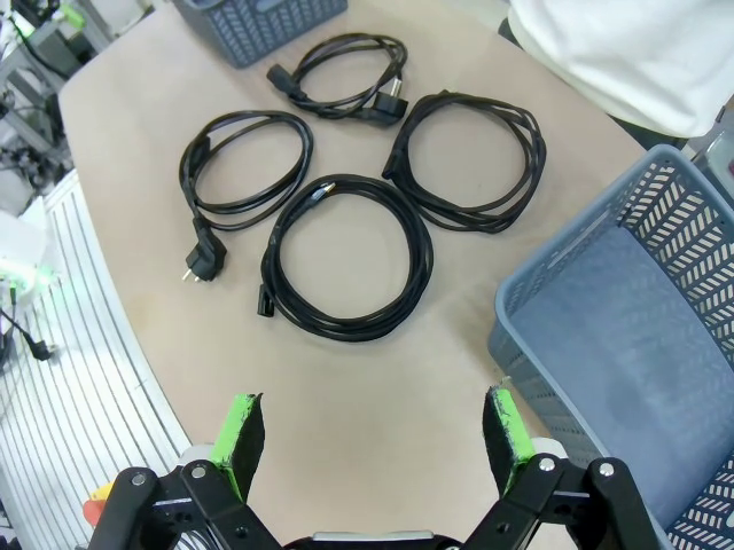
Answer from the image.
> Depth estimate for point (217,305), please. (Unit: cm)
41 centimetres
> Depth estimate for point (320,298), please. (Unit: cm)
40 centimetres
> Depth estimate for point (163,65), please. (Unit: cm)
56 centimetres
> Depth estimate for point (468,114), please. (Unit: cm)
44 centimetres
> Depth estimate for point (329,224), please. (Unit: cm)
42 centimetres
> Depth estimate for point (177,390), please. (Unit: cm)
39 centimetres
